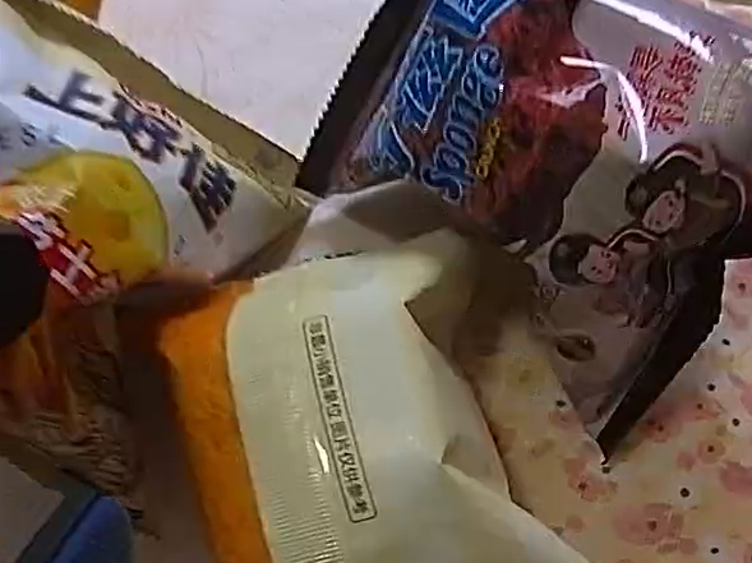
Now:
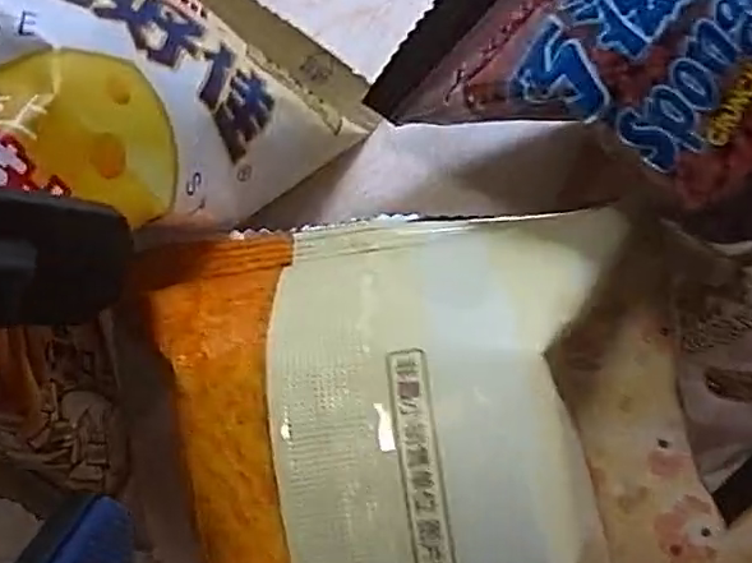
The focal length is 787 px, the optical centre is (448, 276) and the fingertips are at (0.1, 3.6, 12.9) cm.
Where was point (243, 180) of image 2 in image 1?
[217, 244]
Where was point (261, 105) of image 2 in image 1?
[225, 187]
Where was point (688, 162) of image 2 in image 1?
[469, 193]
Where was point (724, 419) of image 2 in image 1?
[578, 376]
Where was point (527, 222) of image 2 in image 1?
[399, 244]
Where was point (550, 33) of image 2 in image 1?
[380, 119]
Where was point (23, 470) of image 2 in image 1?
[57, 464]
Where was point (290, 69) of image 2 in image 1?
[247, 160]
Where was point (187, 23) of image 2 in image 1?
[166, 130]
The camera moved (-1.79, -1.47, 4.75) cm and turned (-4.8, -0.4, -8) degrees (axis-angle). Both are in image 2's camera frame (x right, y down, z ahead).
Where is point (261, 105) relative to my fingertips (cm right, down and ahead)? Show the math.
Same point in image 1: (225, 187)
Lens distortion: too large to triangulate
Estimated depth ≈ 14.0 cm
Right of the camera ≈ -3.5 cm
Down from the camera ≈ -3.2 cm
Offset = (right, down, depth) - fingertips = (-3.5, -3.2, 14.0) - (0.1, 3.6, 12.9) = (-3.6, -6.8, 1.1) cm
Between the fingers? no
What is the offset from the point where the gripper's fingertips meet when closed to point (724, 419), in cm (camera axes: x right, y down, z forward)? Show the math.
Same point in image 1: (578, 376)
Lens distortion: too large to triangulate
Estimated depth ≈ 13.6 cm
Right of the camera ≈ 5.1 cm
Down from the camera ≈ 2.6 cm
Offset = (right, down, depth) - fingertips = (5.1, 2.6, 13.6) - (0.1, 3.6, 12.9) = (5.0, -1.0, 0.7) cm
Between the fingers? maybe
